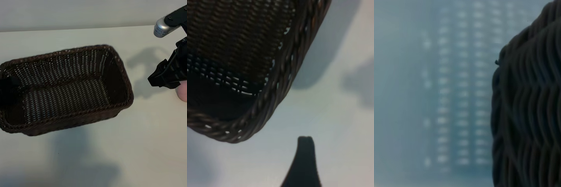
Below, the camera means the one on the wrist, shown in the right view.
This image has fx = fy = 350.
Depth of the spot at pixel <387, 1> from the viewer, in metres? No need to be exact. It's 0.19 m away.
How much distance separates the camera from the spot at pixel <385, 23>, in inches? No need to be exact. It's roughly 7 in from the lens.
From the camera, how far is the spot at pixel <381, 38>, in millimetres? About 190 mm from the camera.
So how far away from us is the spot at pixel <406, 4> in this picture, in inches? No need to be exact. Estimated at 8 in.
